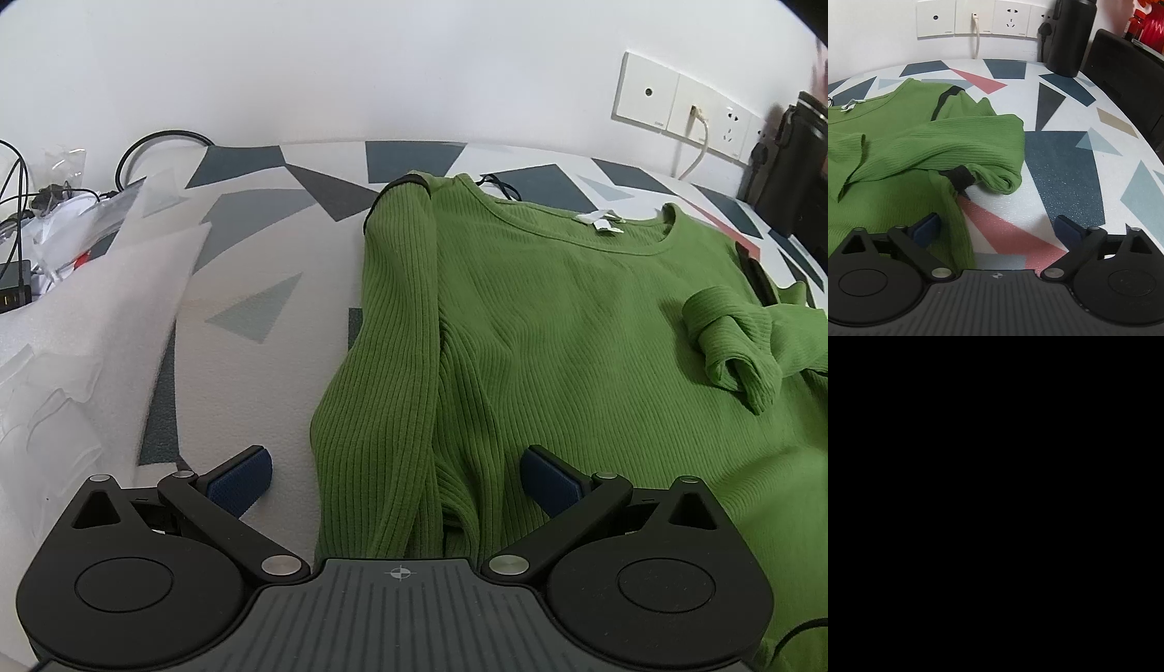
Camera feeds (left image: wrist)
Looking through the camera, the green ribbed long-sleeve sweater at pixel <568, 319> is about 198 mm away.
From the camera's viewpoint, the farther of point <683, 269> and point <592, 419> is point <683, 269>.
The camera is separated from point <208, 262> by 243 mm.
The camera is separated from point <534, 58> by 302 mm.
